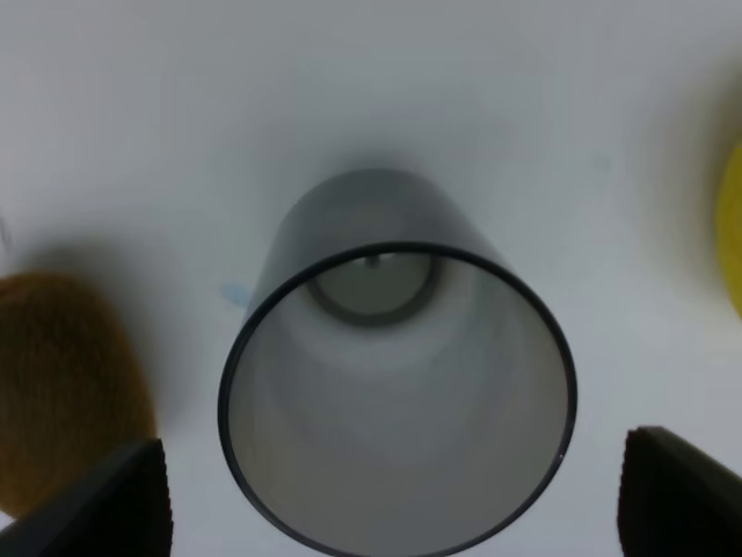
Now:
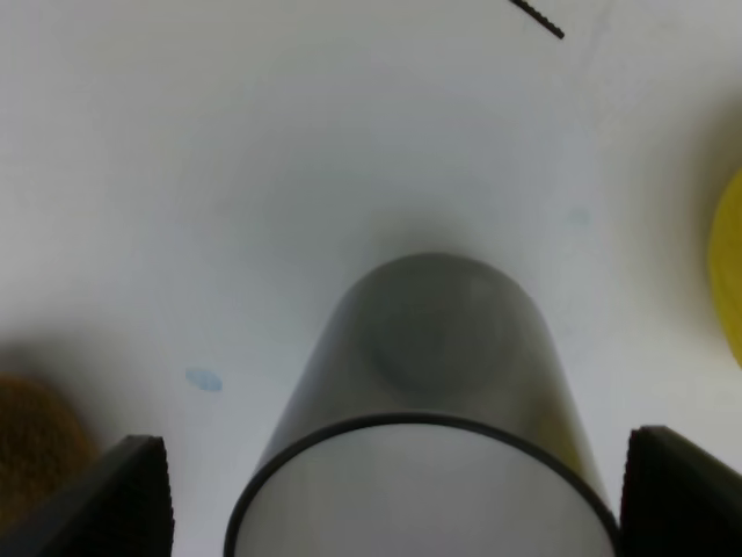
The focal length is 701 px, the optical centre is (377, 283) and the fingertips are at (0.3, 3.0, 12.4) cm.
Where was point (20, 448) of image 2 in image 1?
[70, 335]
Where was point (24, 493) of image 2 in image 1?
[73, 375]
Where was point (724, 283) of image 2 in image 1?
[730, 239]
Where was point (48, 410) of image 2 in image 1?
[94, 305]
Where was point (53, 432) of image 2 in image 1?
[100, 325]
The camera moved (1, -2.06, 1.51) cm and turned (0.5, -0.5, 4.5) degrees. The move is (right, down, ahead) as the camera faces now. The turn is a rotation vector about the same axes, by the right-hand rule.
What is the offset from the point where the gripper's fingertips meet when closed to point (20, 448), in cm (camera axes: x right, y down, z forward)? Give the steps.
Same point in image 1: (70, 335)
Lens distortion: small
Without the rotation = (70, 335) rotated by (-0.5, 0.5, -4.5) degrees = (82, 365)
Shift in y = 365 - 448 = -83 px
Pixels from centre = 365 - 283 = 82 px
Depth = (focal length · move down - pixels from centre · move ahead) / shift = (701 · (-2.06) - 82 · 1.51) / (-83) = (-1444.06 - 123.82) / (-83) = -1567.88 / (-83) = 18.9 cm
Right of the camera = (x - centre x) · depth / focal length = (20 - 377) · 18.9 / 701 = -9.6 cm
Down from the camera = (y - centre y) · depth / focal length = (448 - 283) · 18.9 / 701 = 4.4 cm
Offset = (right, down, depth) - fingertips = (-9.6, 4.4, 18.9) - (0.3, 3.0, 12.4) = (-9.9, 1.4, 6.5) cm
Would closing now pinch that exact spot? no
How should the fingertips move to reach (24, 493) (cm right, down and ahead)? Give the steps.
Same point in image 1: (73, 375)
Lens distortion: small
Without the rotation = (73, 375) rotated by (-0.5, 0.5, -4.5) degrees = (88, 404)
Shift in y = 404 - 493 = -89 px
Pixels from centre = 404 - 283 = 121 px
Depth = (focal length · move down - pixels from centre · move ahead) / shift = (701 · (-2.06) - 121 · 1.51) / (-89) = (-1444.06 - 182.71) / (-89) = -1626.77 / (-89) = 18.3 cm
Right of the camera ≈ -9.0 cm
Down from the camera ≈ 5.4 cm
Offset = (right, down, depth) - fingertips = (-9.0, 5.4, 18.3) - (0.3, 3.0, 12.4) = (-9.3, 2.4, 5.9) cm
Would closing now pinch that exact spot? no
